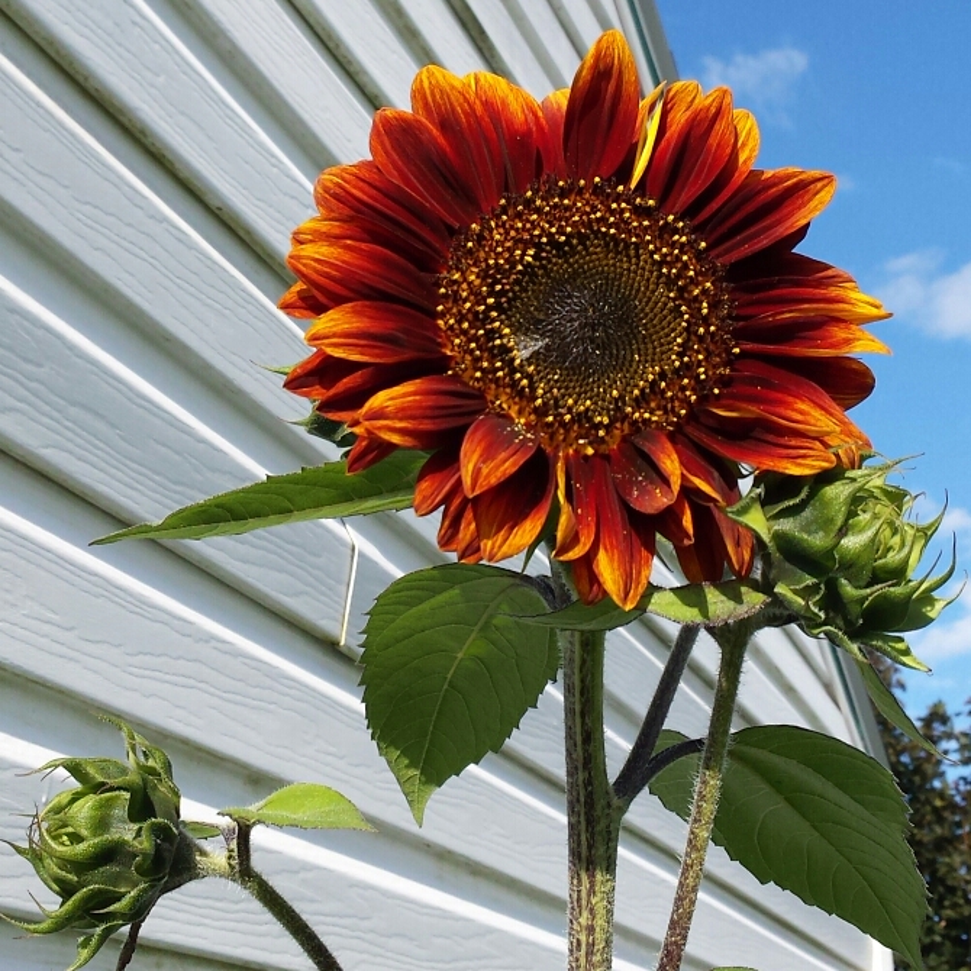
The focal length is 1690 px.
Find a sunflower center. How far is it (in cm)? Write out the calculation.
Position in the image: (586, 313)
Edge pixels: (447, 270), (731, 360)
Size in the image = sqrt((731 - 447)**2 + (360 - 270)**2) = 298 px
Physical size ~ 7.5 cm
Distance = focal length * physical size / size in the image = 1690 * 7.5 / 298 = 42.5 cm
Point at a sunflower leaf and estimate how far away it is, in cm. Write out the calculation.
Position in the image: (289, 500)
Edge pixels: (92, 544), (416, 474)
Size in the image = sqrt((416 - 92)**2 + (544 - 474)**2) = 331 px
Physical size ~ 8.0 cm
Distance = focal length * physical size / size in the image = 1690 * 8.0 / 331 = 40.8 cm
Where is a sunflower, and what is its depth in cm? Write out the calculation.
Position in the image: (580, 319)
Edge pixels: (319, 210), (867, 441)
Size in the image = sqrt((867 - 319)**2 + (441 - 210)**2) = 595 px
Physical size ~ 14.8 cm
Distance = focal length * physical size / size in the image = 1690 * 14.8 / 595 = 42.0 cm
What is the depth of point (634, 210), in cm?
43.3
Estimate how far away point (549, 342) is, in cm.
42.2
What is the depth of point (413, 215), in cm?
42.6
